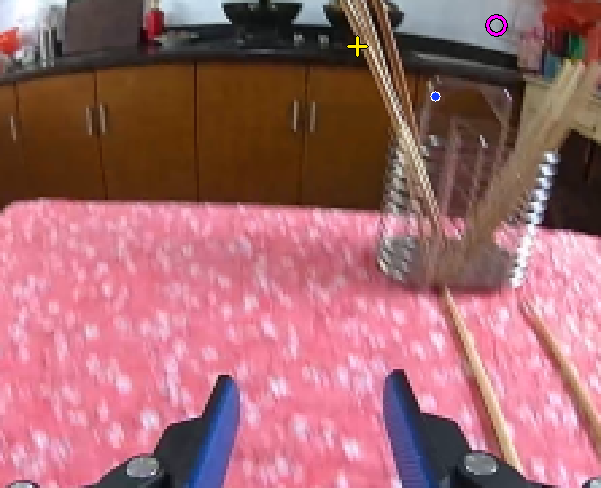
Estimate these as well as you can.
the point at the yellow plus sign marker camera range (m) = 1.49
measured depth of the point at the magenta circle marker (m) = 1.73
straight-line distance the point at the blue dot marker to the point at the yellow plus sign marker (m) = 1.31
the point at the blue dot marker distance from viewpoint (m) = 0.35
